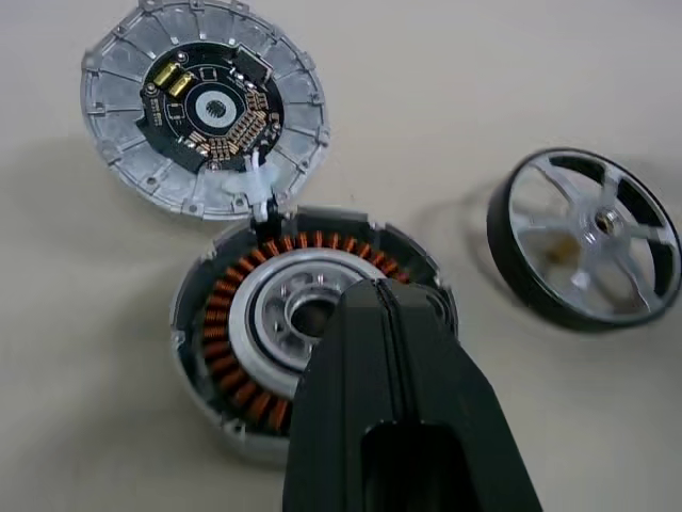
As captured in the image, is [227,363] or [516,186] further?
[516,186]

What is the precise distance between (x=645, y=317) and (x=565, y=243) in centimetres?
4.1

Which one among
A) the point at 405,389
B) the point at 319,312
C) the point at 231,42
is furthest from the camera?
the point at 231,42

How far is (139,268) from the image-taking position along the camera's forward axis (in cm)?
16.9

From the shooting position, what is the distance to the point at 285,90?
6.77 inches

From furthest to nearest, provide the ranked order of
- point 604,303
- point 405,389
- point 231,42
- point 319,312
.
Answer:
point 604,303, point 231,42, point 319,312, point 405,389

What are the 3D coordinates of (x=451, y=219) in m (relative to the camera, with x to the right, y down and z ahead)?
(0.053, -0.019, 0.207)

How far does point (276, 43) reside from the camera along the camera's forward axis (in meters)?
0.173

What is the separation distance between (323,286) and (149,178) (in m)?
0.070

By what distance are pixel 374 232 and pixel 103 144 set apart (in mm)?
99

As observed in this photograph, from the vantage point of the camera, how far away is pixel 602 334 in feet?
0.568

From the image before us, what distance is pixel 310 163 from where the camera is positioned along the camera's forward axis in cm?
16.8

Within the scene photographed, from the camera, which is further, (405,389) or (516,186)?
(516,186)

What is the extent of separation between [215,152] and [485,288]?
12.4 cm

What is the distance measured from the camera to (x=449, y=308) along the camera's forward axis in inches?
5.57

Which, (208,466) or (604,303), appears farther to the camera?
(604,303)

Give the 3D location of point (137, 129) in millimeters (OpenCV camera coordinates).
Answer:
(-72, -45, 145)

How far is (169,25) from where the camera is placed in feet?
0.508

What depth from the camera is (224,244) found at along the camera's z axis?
0.149 meters

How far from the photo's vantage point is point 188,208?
145 millimetres

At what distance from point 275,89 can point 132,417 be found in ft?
0.433

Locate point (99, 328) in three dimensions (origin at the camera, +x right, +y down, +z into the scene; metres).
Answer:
(-0.088, 0.025, 0.150)

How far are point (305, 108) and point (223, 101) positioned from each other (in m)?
0.033
